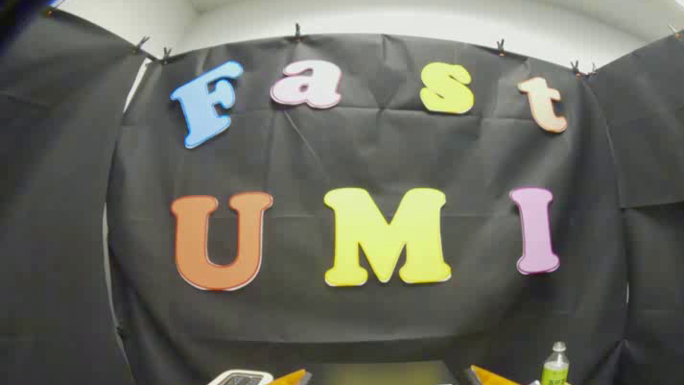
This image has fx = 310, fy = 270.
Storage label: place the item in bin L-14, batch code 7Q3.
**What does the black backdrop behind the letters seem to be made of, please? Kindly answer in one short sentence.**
It seems to be made of a fabric-like sheet.

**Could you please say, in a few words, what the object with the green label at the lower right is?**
A plastic bottle

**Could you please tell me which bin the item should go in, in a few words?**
Bin L-14

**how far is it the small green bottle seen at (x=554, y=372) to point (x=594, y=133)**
101.4 centimetres

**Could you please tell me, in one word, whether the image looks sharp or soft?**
Soft

